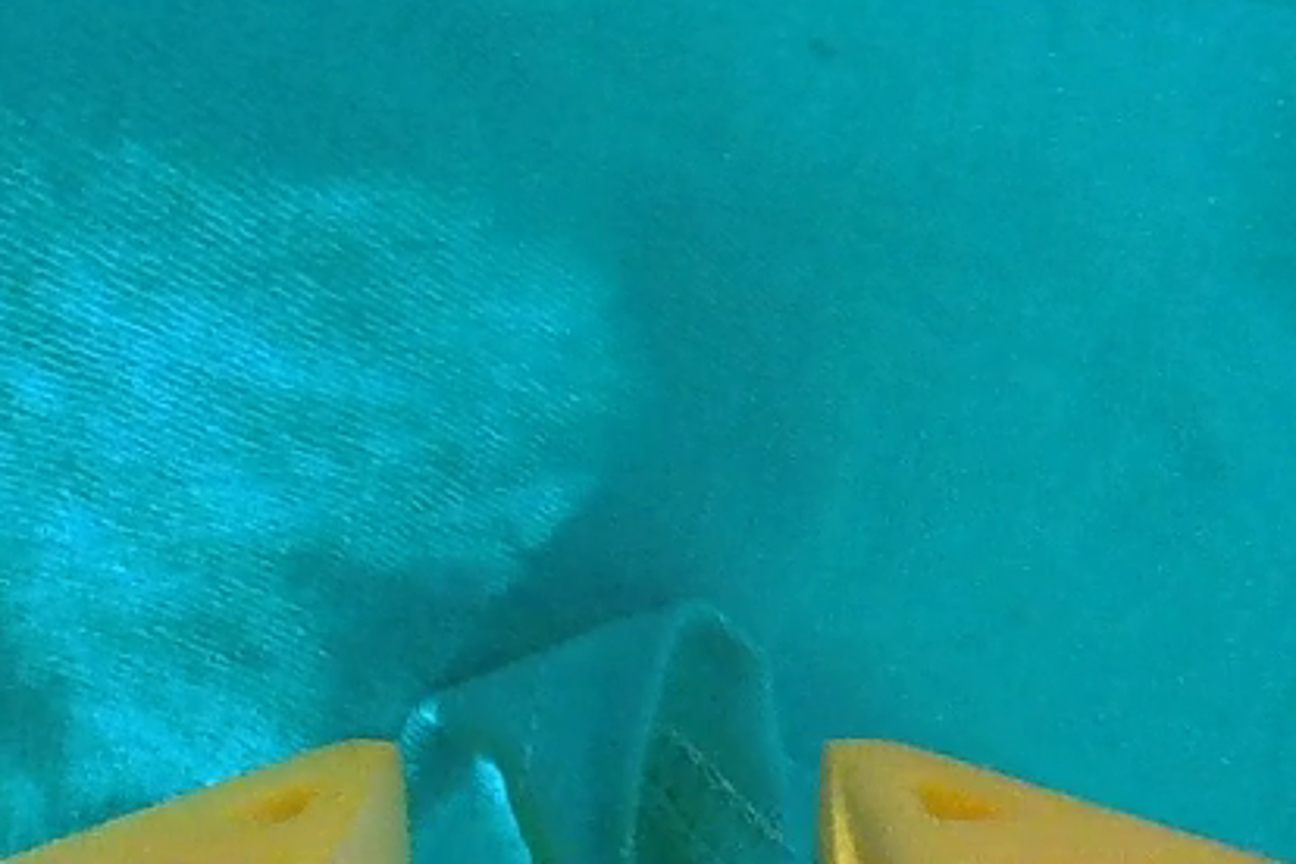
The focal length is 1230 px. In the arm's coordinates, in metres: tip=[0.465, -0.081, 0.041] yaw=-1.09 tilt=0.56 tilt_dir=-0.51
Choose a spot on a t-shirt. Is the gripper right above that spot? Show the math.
T-shirt: pixel (871, 214)
Spot straight below the gripper: (553, 748)
Gap right in the image ≈ 0.035 m
Gap up in the image ≈ 0.043 m
Image right, in the arm's axes = (cos(yaw), sin(yaw)) = (cos(-1.09), sin(-1.09)) = (0.462, -0.887)
Image up, in the arm's axes = (-sin(yaw), cos(yaw)) = (0.887, 0.462)
Move = gap right · image right + gap up · image up = 0.035 · (0.462, -0.887) + 0.043 · (0.887, 0.462) = (0.054, -0.011) m
Goal = tip + move = (0.465, -0.081) + (0.054, -0.011) = (0.519, -0.092) m
Length of the move = √(0.054² + (-0.011)²) = 0.055 m
Lined up (within 0.02 m)? 0.055 ≥ 0.02, so no
